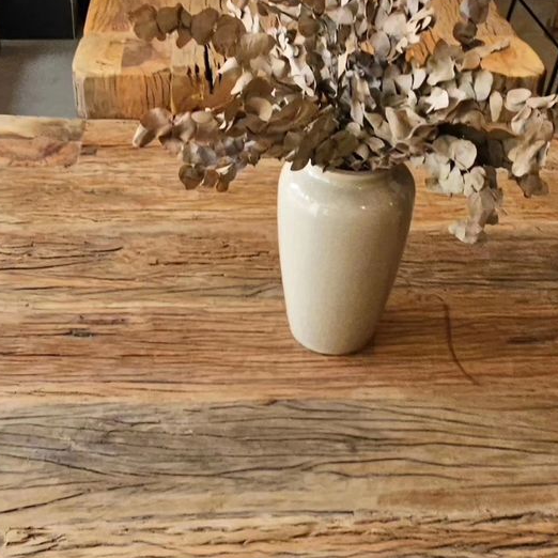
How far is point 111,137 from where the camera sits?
172cm

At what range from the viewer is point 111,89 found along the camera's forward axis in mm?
1832

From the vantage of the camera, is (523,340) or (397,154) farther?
(523,340)

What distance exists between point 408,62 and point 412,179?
15 centimetres

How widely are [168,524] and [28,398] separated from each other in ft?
0.87

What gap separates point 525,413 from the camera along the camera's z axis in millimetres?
1200

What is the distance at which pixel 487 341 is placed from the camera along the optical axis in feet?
4.30

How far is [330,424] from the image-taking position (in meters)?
1.17

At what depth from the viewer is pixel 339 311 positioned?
123 centimetres

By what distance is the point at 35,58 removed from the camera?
9.99 ft

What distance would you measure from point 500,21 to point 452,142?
49.5 inches

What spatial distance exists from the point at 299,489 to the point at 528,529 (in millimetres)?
248

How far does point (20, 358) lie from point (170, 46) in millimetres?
856

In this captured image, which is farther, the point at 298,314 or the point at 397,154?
the point at 298,314

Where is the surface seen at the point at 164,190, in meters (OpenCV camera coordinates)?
(-0.18, -0.13, 1.59)

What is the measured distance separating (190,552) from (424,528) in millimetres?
247

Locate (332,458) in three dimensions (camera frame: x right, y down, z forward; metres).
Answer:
(0.06, 0.20, 1.12)

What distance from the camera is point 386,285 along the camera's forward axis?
47.9 inches

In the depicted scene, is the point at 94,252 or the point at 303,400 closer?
the point at 303,400

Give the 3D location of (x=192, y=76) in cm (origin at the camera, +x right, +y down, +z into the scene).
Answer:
(-9, -21, 110)

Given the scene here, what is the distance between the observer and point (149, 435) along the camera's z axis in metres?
1.15
